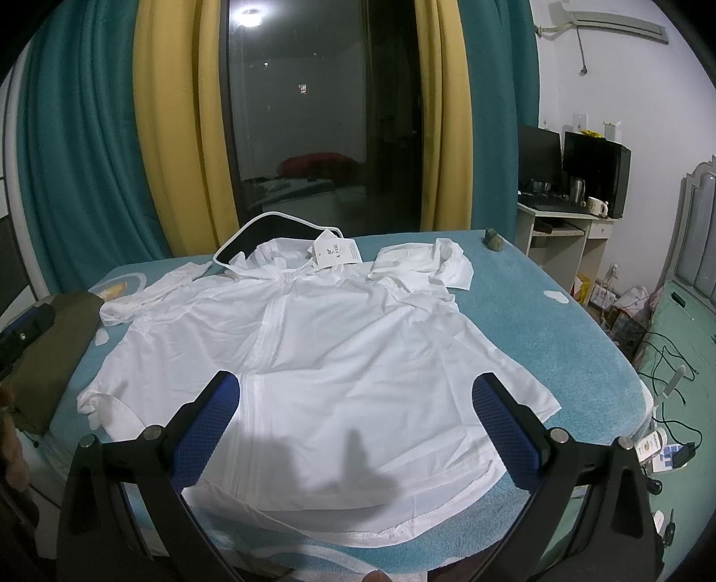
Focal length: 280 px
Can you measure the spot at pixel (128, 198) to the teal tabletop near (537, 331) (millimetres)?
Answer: Approximately 954 millimetres.
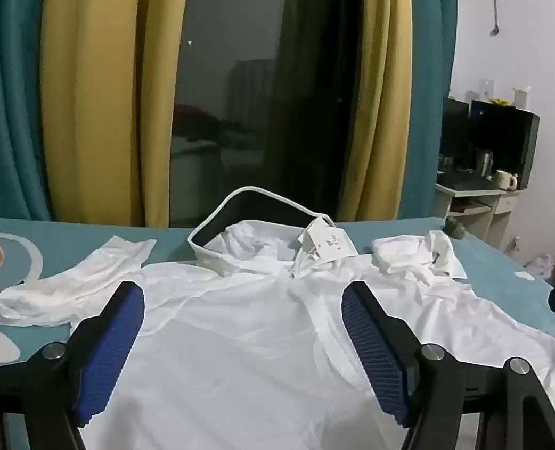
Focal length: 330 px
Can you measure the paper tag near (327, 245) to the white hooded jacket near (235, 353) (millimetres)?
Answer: Approximately 284 millimetres.
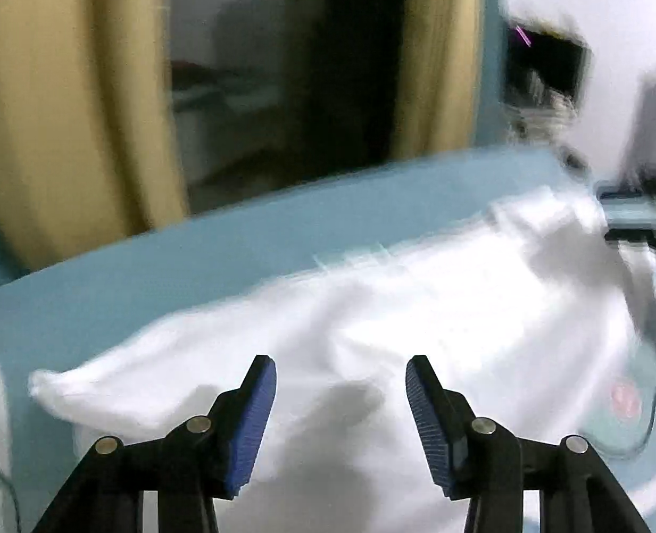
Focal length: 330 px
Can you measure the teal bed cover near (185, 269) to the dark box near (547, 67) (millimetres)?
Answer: Approximately 1780 millimetres.
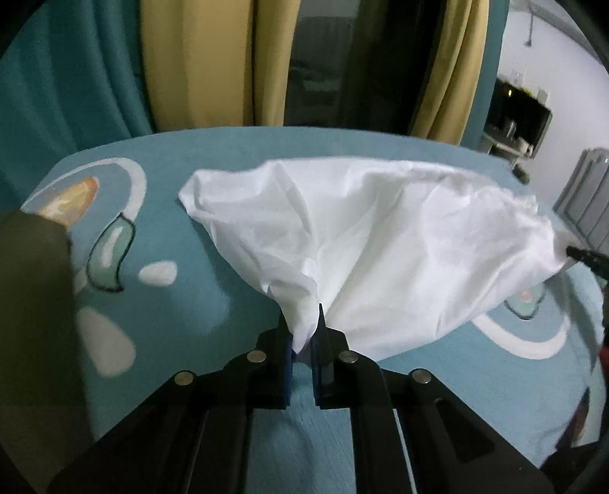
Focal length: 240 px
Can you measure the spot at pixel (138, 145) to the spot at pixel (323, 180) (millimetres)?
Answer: Approximately 294 millimetres.
